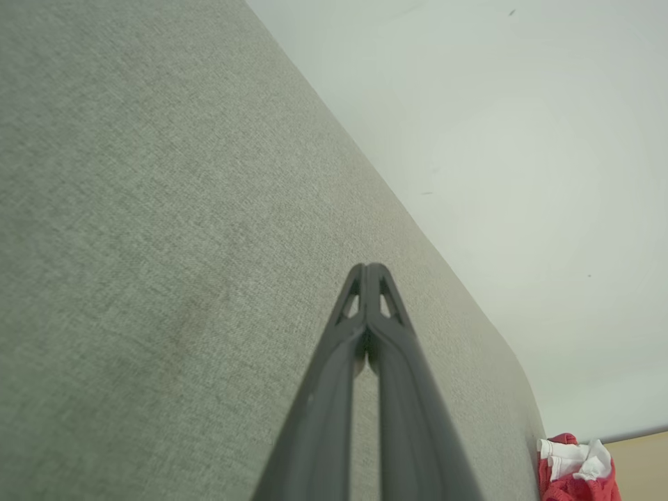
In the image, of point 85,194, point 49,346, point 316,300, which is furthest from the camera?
point 316,300

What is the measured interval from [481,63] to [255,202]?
442mm

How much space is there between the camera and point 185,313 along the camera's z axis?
14.0 centimetres

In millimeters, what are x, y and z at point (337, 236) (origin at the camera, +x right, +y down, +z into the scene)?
(3, -10, 256)

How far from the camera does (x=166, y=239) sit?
14.6 centimetres

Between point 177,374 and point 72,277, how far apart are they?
4.8 cm

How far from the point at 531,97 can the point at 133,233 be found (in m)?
0.544

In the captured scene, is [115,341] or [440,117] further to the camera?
[440,117]

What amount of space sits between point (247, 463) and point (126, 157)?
133 millimetres

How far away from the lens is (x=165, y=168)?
0.519 feet

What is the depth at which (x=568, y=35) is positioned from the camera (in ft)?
1.393

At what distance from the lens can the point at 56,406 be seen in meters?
0.099

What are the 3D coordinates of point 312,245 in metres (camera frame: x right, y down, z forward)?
(-0.014, -0.003, 0.226)

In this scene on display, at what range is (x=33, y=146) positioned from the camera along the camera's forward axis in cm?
11.9

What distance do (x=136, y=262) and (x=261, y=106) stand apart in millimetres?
159

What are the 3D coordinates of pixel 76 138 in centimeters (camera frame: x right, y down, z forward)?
(-9.7, -4.3, 13.1)

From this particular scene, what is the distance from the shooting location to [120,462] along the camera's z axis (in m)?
0.104

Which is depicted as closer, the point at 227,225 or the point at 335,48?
the point at 227,225

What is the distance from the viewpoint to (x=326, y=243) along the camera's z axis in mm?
240

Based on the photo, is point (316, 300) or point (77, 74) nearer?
point (77, 74)

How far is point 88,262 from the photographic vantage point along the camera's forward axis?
0.120m

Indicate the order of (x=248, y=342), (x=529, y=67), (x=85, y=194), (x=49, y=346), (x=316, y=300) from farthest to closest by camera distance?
(x=529, y=67)
(x=316, y=300)
(x=248, y=342)
(x=85, y=194)
(x=49, y=346)

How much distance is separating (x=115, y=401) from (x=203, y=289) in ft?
0.170
